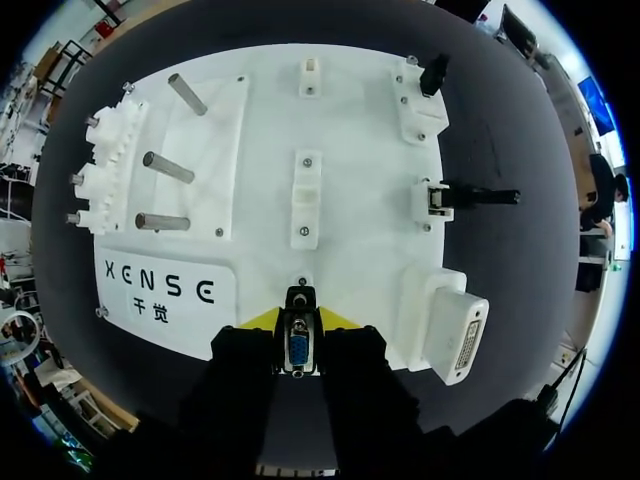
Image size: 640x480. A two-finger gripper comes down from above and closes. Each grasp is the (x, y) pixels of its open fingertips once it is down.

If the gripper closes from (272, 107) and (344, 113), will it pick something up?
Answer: No

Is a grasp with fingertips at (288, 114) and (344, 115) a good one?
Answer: No

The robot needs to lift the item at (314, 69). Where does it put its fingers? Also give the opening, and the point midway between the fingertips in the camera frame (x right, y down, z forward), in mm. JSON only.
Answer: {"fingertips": [[285, 75], [335, 78]], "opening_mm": 36, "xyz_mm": [2, -112, 120]}

